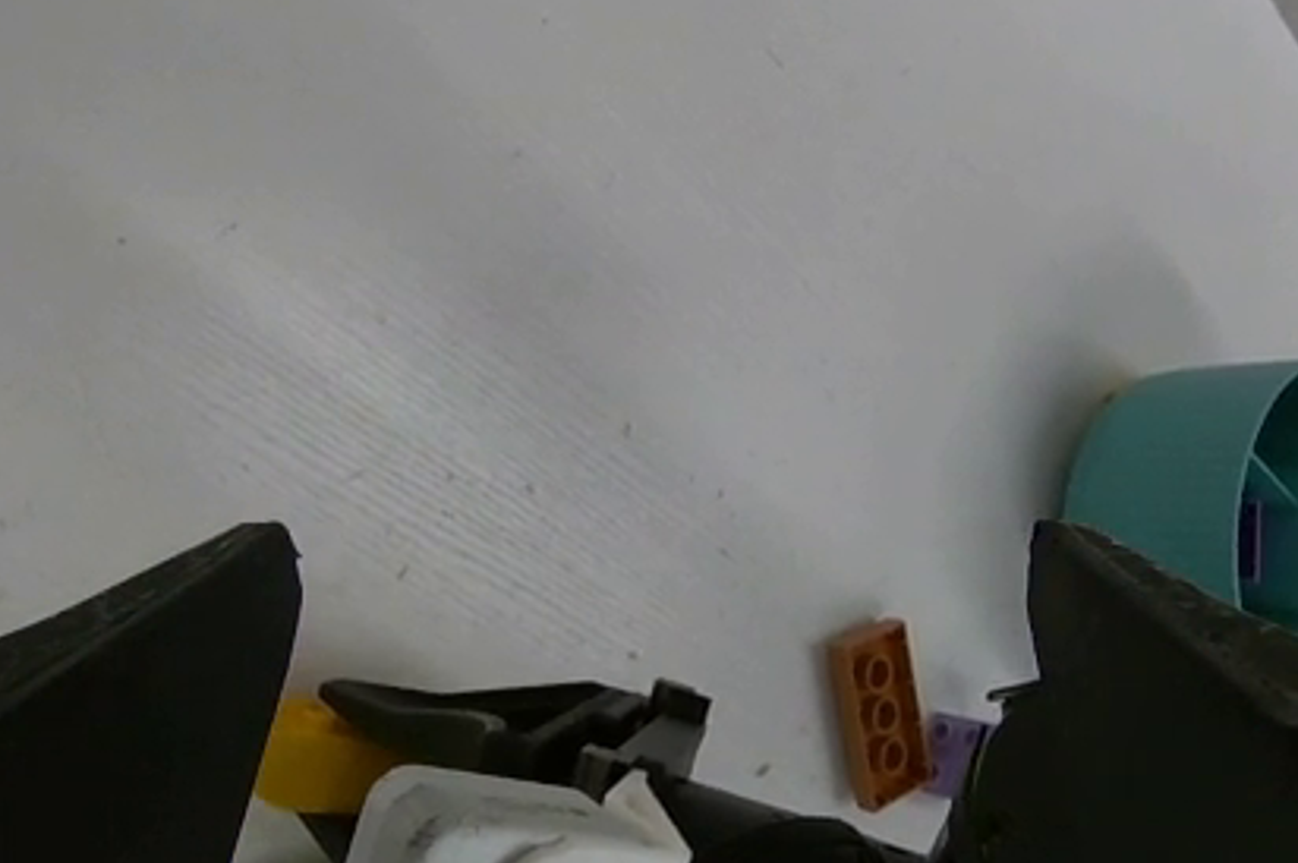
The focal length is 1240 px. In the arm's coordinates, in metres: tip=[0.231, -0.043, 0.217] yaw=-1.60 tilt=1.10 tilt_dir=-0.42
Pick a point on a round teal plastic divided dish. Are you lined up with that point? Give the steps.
Round teal plastic divided dish: pixel (1264, 483)
Where the gripper would land if it went straight down: (189, 529)
Offset right in the image ≈ 0.366 m
Offset up in the image ≈ 0.013 m
Image right, in the arm's axes = (cos(yaw), sin(yaw)) = (cos(-1.60), sin(-1.60)) = (-0.029, -1.000)
Image up, in the arm's axes = (-sin(yaw), cos(yaw)) = (1.000, -0.029)
Move = offset right * image right + offset up * image up = 0.366 * (-0.029, -1.000) + 0.013 * (1.000, -0.029) = (0.002, -0.366) m
Goal = tip + move = (0.231, -0.043) + (0.002, -0.366) = (0.233, -0.409) m
Distance to move = sqrt(0.002^2 + (-0.366)^2) = 0.366 m
Lined up (within 0.02 m)? 0.366 >= 0.02, so no
